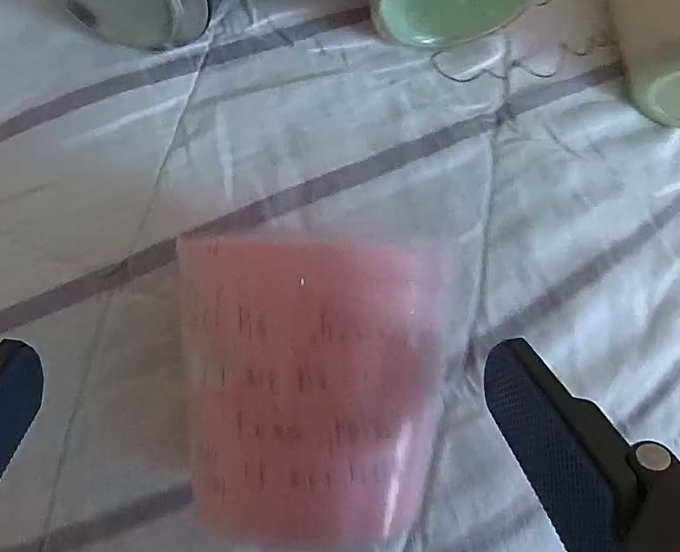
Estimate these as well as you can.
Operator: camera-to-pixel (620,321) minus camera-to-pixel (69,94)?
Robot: By about 2.7 centimeters.
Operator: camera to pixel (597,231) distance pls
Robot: It's 18.5 centimeters away.
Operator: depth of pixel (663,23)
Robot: Close to 17.1 centimeters.
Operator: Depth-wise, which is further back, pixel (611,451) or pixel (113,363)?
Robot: My answer is pixel (113,363).
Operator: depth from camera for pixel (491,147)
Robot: It's roughly 18.3 centimeters from the lens.
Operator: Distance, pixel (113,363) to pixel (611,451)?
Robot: Looks like 12.7 centimeters.
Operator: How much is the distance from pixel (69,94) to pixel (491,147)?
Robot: Straight line: 14.8 centimeters.
